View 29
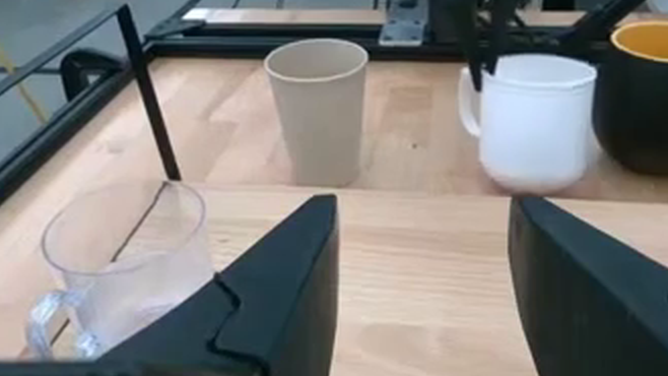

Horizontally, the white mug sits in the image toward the right.
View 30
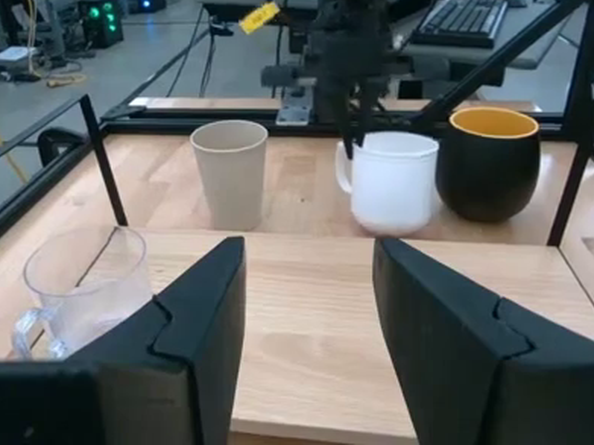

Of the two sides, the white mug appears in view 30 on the right.
